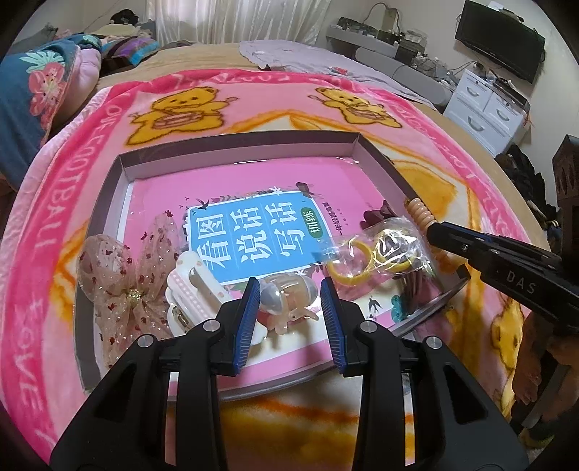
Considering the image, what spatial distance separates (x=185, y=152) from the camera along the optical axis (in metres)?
0.213

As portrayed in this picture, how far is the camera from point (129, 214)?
180 millimetres

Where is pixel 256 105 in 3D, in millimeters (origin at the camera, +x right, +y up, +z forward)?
(-59, 226, 355)

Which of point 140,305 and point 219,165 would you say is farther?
point 219,165

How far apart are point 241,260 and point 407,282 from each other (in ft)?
0.452

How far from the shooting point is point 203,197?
20.6cm

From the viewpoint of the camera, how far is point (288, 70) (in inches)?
20.80

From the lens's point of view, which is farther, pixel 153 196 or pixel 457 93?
pixel 457 93

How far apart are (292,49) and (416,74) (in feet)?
3.474

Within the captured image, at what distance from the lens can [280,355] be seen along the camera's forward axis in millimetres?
132

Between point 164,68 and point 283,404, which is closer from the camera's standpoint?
point 283,404

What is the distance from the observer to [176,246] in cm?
13.6

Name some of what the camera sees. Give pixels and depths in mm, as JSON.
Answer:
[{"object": "shallow grey box", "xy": [238, 145], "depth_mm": 232}, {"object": "pink bear-print blanket", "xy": [253, 105], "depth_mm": 355}, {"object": "bed", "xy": [224, 54], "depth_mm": 721}]

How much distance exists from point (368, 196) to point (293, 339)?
0.178m

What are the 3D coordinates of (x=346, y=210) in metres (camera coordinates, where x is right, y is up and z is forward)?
(0.058, 0.021, 0.221)

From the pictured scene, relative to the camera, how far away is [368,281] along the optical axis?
0.176m

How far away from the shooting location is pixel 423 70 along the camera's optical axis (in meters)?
1.299

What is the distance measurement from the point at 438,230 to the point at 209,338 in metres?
0.168
